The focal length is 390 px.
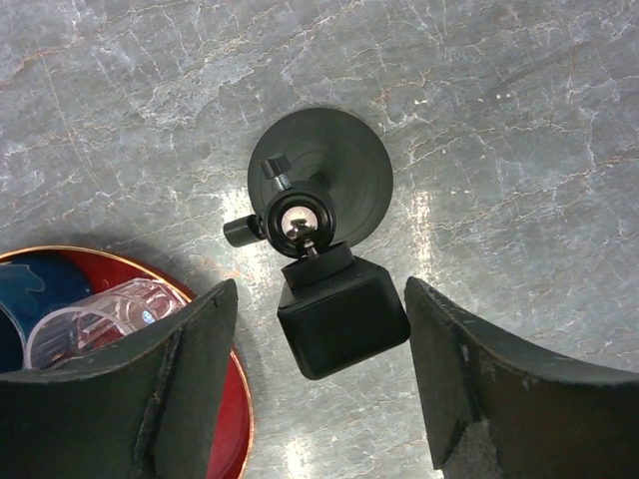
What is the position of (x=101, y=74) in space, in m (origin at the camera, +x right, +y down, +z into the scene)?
(-0.175, -0.130, 0.301)

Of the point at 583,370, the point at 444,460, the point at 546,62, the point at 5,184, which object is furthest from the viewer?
the point at 5,184

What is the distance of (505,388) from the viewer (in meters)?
0.07

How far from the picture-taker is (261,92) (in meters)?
0.30

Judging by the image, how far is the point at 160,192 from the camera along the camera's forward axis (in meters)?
0.32

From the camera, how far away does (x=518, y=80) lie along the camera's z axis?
0.943ft

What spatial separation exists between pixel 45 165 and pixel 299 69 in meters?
0.22

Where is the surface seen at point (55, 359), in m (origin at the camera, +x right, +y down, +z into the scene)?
(-0.194, 0.086, 0.278)

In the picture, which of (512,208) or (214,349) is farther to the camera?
(512,208)

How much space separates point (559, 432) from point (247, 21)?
1.030ft

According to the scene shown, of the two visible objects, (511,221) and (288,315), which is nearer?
(288,315)

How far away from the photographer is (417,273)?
32.5 centimetres

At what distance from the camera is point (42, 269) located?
0.995ft

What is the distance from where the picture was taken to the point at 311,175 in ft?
0.97

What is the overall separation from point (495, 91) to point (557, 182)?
8.6cm

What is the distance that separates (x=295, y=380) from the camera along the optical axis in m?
0.35

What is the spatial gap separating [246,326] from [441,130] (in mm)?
230
